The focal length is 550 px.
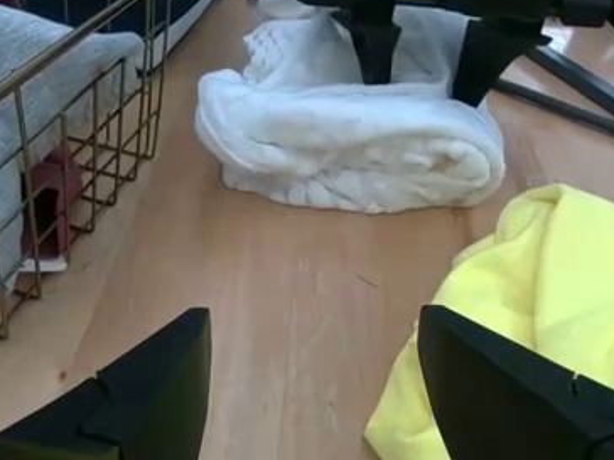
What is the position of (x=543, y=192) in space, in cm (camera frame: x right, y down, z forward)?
(11.4, -1.8, 27.5)

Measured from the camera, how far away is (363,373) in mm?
246

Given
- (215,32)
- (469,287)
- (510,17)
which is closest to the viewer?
(469,287)

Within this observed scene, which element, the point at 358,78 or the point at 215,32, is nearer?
the point at 358,78

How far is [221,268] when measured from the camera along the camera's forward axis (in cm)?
28.1

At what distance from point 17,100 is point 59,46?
24 millimetres

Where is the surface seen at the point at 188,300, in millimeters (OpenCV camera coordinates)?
(-58, 35, 263)

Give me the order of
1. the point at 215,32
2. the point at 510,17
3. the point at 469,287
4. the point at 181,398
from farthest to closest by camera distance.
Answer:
the point at 215,32, the point at 510,17, the point at 469,287, the point at 181,398

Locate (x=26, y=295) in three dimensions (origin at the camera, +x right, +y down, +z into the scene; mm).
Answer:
(-134, 31, 249)

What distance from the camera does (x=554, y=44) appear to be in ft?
1.857

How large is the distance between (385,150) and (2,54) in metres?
0.194

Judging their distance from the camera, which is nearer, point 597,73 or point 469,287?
point 469,287

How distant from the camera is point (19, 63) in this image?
0.204 m

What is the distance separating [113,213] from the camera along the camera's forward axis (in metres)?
0.302

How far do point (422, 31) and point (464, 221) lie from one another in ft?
0.380

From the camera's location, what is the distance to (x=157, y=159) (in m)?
0.344

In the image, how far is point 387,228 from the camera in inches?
12.72

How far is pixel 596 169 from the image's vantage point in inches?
15.71

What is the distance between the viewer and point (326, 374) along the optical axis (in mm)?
243

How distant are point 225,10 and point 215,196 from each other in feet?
0.958

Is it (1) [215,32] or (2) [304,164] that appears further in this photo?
(1) [215,32]

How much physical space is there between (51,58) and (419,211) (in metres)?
0.226

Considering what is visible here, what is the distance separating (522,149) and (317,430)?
0.909 feet
